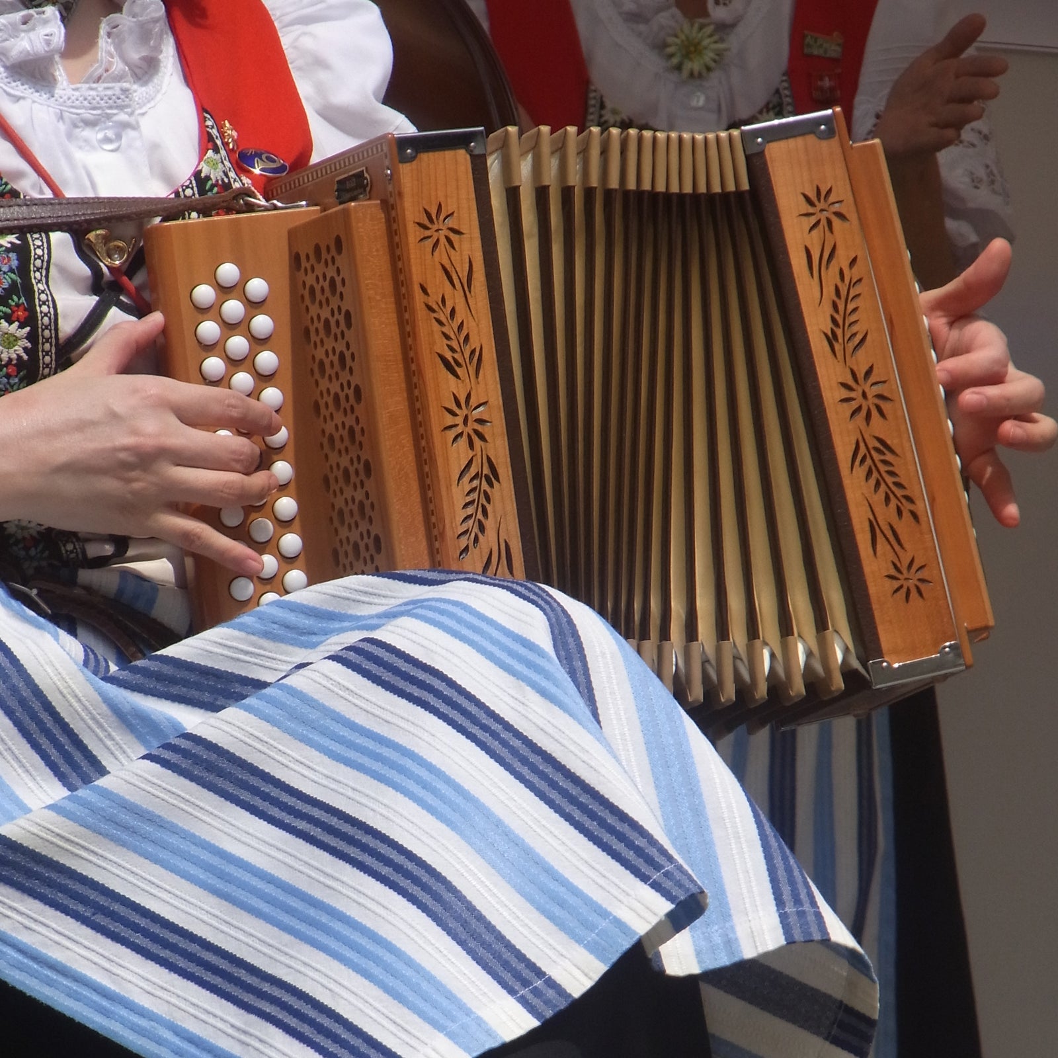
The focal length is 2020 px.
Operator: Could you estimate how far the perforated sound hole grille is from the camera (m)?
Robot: Roughly 1.21 meters.
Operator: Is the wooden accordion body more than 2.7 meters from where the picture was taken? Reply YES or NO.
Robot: NO.
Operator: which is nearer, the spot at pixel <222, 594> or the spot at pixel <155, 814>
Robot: The spot at pixel <155, 814>.
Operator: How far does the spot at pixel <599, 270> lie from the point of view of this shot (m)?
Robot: Roughly 1.27 meters.
